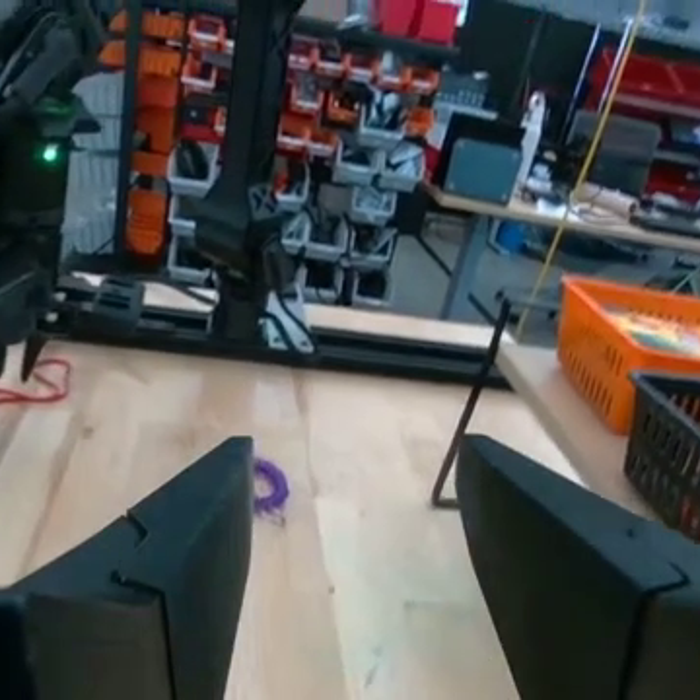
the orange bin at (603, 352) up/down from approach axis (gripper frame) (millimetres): down: 68
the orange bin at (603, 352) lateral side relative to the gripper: right
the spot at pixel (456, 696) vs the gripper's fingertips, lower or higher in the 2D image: lower
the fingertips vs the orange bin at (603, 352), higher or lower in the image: lower
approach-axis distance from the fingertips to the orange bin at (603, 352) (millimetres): 236
